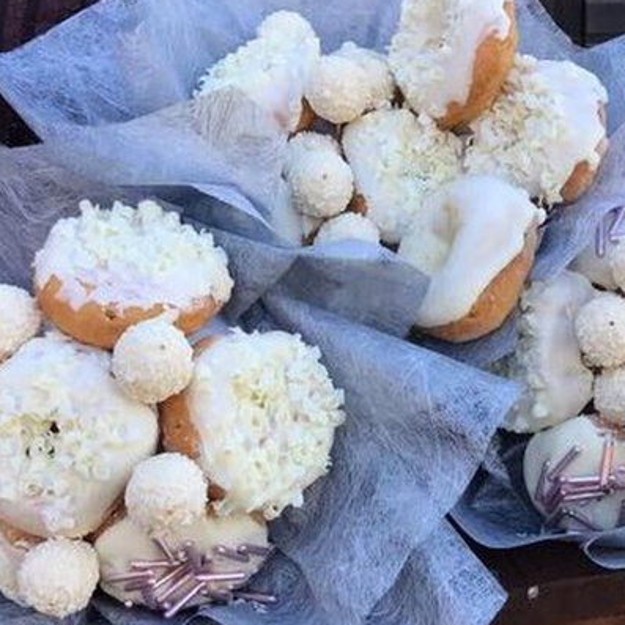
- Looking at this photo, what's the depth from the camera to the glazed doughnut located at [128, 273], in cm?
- 86.4 cm
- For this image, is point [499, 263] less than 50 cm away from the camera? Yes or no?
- No
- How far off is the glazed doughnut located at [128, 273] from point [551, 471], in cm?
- 20.6 cm
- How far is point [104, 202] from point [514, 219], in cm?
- 17.9 cm
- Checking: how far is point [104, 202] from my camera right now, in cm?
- 91.0 cm
